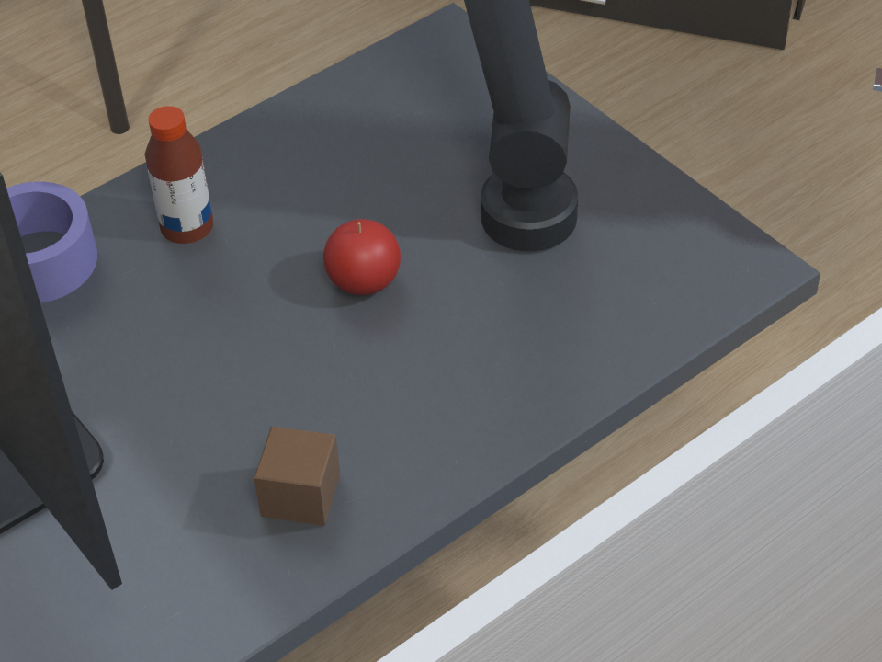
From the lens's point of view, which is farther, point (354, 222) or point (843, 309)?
point (843, 309)

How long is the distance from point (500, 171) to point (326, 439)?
0.951 feet

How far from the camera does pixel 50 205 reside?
1.522m

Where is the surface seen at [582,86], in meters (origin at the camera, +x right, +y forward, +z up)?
(0.213, 2.598, 0.365)

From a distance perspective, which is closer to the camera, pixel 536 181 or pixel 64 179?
pixel 536 181

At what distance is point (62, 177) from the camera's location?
2.496 m

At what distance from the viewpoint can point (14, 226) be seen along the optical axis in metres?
0.895

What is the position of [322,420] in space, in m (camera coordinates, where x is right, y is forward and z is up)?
(-0.095, 1.392, -0.072)

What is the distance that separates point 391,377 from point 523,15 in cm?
31.0

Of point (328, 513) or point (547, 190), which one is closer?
point (328, 513)

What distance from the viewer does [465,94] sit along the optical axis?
1657 mm

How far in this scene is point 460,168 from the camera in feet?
5.207

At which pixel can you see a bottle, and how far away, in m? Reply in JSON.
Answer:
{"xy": [177, 177], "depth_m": 1.475}

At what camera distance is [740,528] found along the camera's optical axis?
3.626ft

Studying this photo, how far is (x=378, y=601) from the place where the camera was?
6.550ft

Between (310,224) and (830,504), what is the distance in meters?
0.565

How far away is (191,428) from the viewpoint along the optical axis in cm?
139.0

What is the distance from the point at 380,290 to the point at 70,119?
1252 millimetres
